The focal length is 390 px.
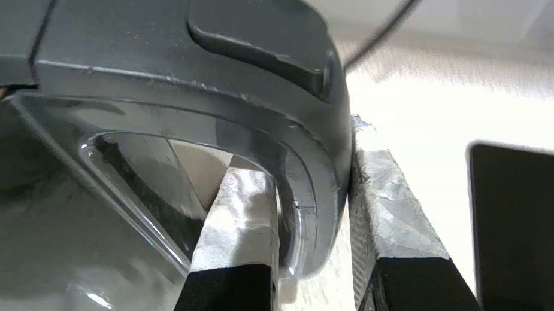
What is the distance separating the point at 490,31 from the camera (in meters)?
0.30

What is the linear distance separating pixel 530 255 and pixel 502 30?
0.17m

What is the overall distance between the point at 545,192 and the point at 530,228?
0.03 meters

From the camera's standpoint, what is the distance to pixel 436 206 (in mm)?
284

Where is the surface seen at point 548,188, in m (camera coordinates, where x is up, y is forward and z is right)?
(-0.024, 0.286, 0.200)

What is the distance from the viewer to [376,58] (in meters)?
0.33

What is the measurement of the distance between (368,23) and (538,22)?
0.404ft

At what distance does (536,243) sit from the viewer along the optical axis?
0.27 m

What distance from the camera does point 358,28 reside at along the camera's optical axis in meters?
0.32

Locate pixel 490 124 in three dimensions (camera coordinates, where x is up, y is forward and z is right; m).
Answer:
(0.025, 0.314, 0.172)

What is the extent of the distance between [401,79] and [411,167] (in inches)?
3.19

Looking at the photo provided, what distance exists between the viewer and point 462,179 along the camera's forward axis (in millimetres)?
293

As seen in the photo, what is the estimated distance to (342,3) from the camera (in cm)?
30.4

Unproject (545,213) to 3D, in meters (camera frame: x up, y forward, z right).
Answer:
(-0.042, 0.277, 0.192)

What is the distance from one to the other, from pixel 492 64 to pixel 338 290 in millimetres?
222

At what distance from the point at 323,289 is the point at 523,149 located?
0.626 feet

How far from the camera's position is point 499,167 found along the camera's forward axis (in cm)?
29.6

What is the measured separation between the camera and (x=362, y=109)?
32.6 centimetres
